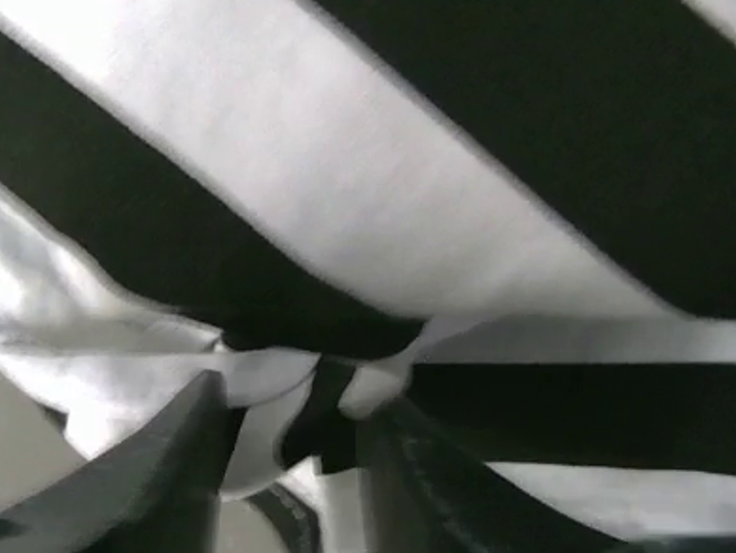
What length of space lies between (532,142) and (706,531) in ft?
0.314

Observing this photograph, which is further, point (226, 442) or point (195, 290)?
point (226, 442)

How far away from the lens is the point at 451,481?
89mm

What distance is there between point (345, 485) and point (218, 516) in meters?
0.062

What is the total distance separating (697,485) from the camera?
128mm

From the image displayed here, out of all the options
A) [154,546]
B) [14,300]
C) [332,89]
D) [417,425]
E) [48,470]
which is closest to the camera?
[332,89]

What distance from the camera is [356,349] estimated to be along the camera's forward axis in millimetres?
107

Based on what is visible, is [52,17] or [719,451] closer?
[52,17]

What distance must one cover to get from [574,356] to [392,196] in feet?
0.264

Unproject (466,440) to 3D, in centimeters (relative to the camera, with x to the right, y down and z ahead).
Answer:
(1.9, 3.2, 14.8)

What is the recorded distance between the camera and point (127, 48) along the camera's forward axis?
65mm

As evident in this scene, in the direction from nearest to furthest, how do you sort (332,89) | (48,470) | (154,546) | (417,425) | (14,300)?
(332,89) < (154,546) < (417,425) < (14,300) < (48,470)

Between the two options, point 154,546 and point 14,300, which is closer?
point 154,546

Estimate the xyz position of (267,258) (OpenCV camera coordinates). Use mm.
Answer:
(-10, -2, 74)

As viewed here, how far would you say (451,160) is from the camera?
6.5cm

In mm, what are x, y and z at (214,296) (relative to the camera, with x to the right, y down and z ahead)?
(-17, 2, 79)

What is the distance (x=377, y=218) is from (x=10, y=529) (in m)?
0.047

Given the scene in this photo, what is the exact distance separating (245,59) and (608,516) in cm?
10.9

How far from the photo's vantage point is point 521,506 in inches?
3.25

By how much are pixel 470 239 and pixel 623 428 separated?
0.080m

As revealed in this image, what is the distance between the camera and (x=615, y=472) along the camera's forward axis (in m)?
0.135

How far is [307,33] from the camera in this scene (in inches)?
2.47

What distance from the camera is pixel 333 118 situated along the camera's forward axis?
0.065 meters
